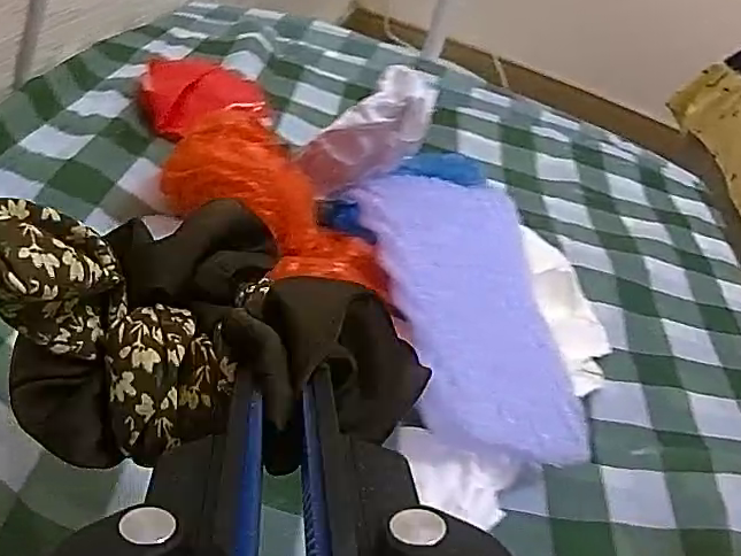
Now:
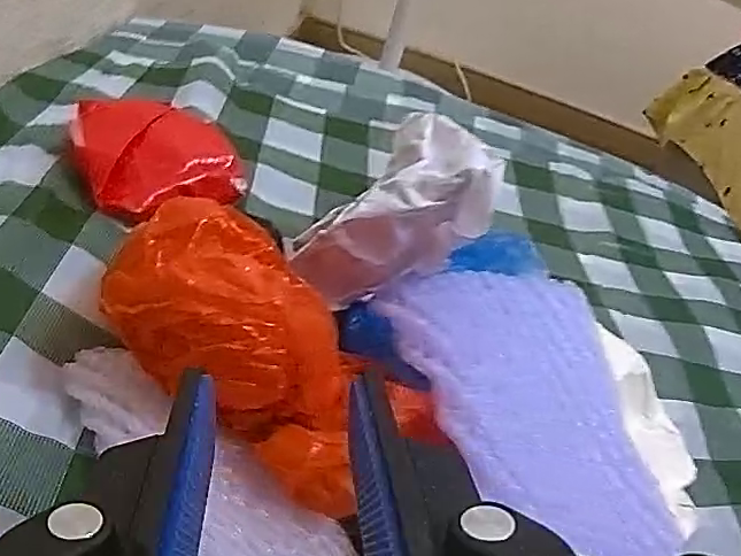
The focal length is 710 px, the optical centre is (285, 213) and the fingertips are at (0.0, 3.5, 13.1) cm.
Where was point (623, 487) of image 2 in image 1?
[534, 344]
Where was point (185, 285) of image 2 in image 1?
[214, 156]
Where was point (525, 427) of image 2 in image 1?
[455, 295]
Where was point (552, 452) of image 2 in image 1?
[476, 314]
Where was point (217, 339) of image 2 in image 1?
[231, 191]
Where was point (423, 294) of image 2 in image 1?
[382, 186]
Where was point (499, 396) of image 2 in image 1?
[435, 269]
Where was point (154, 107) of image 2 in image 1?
[205, 66]
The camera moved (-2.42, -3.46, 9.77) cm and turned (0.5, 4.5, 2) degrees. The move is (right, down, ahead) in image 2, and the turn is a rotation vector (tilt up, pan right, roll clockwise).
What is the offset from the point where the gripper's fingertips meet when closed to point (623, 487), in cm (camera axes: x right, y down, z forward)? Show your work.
Match in image 1: (534, 344)
Lens distortion: too large to triangulate
Depth ≈ 17.2 cm
Right of the camera ≈ 9.5 cm
Down from the camera ≈ 7.7 cm
Offset = (right, down, depth) - fingertips = (9.5, 7.7, 17.2) - (0.0, 3.5, 13.1) = (9.5, 4.2, 4.1) cm
Is that point where the fingertips would close? no
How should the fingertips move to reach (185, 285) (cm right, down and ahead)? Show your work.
Match in image 1: (214, 156)
Lens distortion: small
Without the rotation = (214, 156) rotated by (-0.5, -4.5, -2) degrees = (155, 165)
Parallax in y = 165 - 285 = -120 px
Pixels from centre = 165 - 213 = -48 px
Depth = (focal length · move down - pixels from centre · move ahead) / parallax = (710 · (-3.46) - (-48) · 9.77) / (-120) = (-2456.6 - (-468.96)) / (-120) = -1987.64 / (-120) = 16.6 cm
Right of the camera = (x - centre x) · depth / focal length = (185 - 285) · 16.6 / 710 = -2.3 cm
Down from the camera = (y - centre y) · depth / focal length = (285 - 213) · 16.6 / 710 = 1.7 cm
Offset = (right, down, depth) - fingertips = (-2.3, 1.7, 16.6) - (0.0, 3.5, 13.1) = (-2.3, -1.8, 3.5) cm
Is that point where the fingertips would close? no
